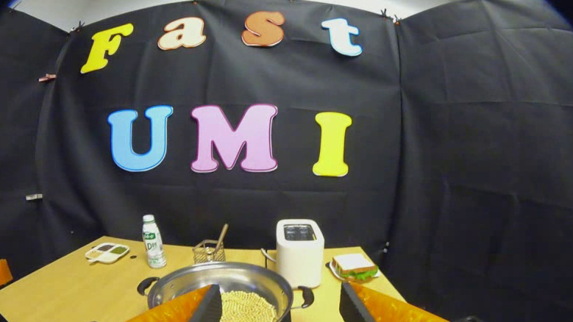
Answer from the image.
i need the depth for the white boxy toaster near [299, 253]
Approx. 55.4 cm

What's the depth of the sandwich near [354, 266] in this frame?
Approx. 59.9 cm

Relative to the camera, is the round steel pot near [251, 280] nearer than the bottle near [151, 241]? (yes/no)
Yes

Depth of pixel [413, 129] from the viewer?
Approx. 100.4 cm

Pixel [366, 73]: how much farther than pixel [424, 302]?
Approx. 30.5 cm

